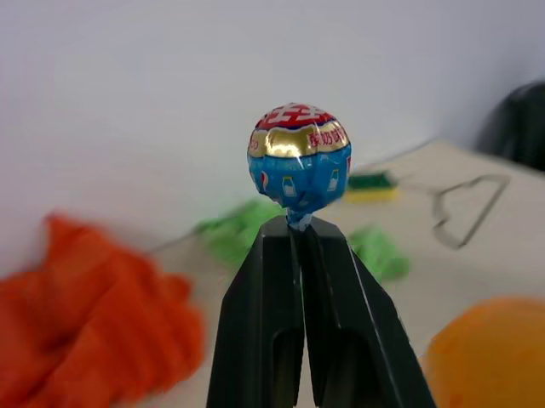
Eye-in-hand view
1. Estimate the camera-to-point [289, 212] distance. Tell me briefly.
The depth is 8.7 cm.
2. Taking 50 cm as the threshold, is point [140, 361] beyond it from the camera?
nope
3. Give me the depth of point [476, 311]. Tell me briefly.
Maybe 17.1 cm.
